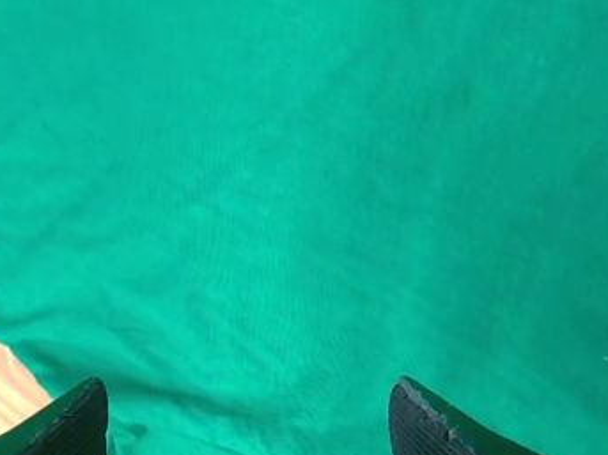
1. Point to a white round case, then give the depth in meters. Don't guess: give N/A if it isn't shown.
N/A
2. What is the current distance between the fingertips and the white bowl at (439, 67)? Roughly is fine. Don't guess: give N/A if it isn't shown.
N/A
3. how far forward along the approach axis is the green cloth at (334, 153) relative to the finger tips
Roughly is fine. Don't guess: give N/A if it isn't shown.
0.09 metres
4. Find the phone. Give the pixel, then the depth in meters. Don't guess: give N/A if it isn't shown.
N/A
